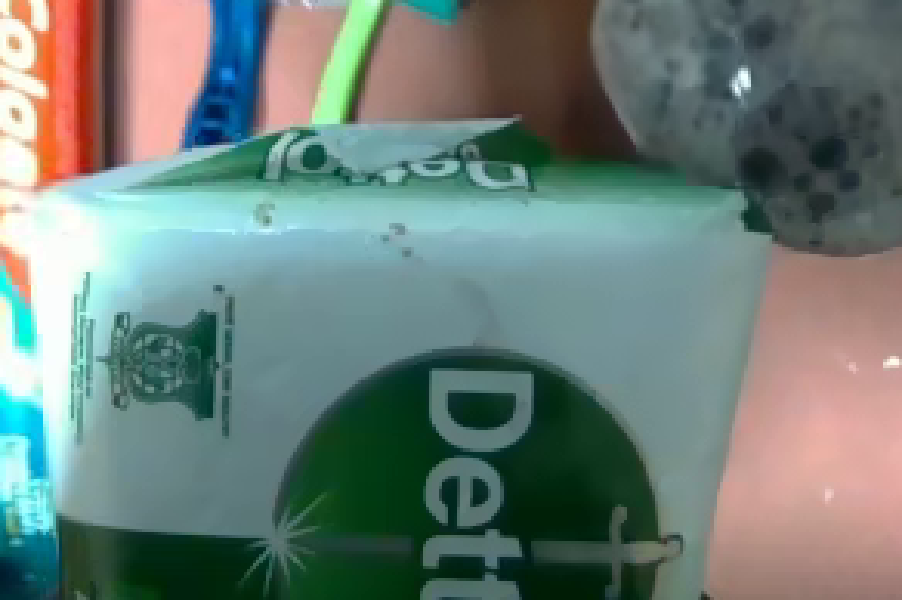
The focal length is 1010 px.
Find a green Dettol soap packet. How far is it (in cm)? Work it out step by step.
Location: (400, 326)
Edge pixels: (57, 487), (715, 487)
Size in the image = 715 - 57 = 658 px
Real size: about 4.7 cm
Depth = focal length * real size / size in the image = 1010 * 4.7 / 658 = 7.2 cm
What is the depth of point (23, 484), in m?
0.182
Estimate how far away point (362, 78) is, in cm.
17.7
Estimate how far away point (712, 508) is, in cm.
7.3
